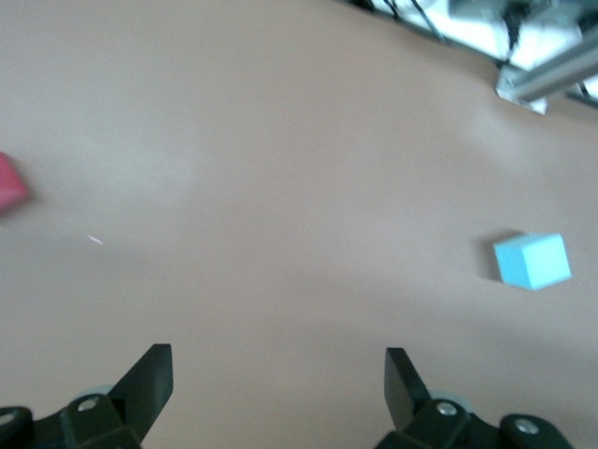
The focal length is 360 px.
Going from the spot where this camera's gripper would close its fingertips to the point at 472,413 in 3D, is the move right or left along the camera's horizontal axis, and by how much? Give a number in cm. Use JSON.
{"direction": "right", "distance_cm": 6.1}

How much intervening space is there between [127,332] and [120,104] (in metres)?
0.292

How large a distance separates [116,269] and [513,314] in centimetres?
56.6

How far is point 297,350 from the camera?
49.4 cm

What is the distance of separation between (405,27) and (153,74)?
35.1 cm

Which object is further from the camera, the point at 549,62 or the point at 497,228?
the point at 497,228

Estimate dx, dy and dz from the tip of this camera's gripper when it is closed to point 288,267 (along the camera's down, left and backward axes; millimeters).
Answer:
(-10, 8, -326)

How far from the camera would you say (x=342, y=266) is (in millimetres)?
501

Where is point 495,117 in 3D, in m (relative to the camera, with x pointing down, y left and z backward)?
(-0.164, -0.285, -0.529)

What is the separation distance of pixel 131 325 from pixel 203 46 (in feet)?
1.231

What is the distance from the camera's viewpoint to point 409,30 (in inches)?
20.04

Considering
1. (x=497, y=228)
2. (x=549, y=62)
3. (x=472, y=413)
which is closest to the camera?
(x=472, y=413)

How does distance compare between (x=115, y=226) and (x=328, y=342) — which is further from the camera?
(x=328, y=342)

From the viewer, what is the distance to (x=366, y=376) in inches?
20.01

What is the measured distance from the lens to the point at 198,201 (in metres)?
0.473

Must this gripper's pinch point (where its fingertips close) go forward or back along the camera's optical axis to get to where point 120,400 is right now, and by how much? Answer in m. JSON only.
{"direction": "back", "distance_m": 0.051}

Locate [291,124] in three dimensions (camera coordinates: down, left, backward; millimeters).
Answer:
(-140, 13, -488)

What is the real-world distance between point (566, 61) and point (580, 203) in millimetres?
238

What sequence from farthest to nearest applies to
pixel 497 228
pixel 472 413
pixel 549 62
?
pixel 497 228, pixel 549 62, pixel 472 413

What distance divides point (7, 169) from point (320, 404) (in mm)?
499

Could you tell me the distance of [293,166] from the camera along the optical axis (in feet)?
1.607

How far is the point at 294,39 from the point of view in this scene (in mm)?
487

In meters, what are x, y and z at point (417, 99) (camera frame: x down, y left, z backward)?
(-0.183, -0.164, -0.512)

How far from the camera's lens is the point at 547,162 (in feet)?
1.778

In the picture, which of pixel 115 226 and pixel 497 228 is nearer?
pixel 115 226

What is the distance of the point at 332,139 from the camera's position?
0.496 meters

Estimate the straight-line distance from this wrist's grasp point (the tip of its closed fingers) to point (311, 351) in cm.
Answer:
35.0
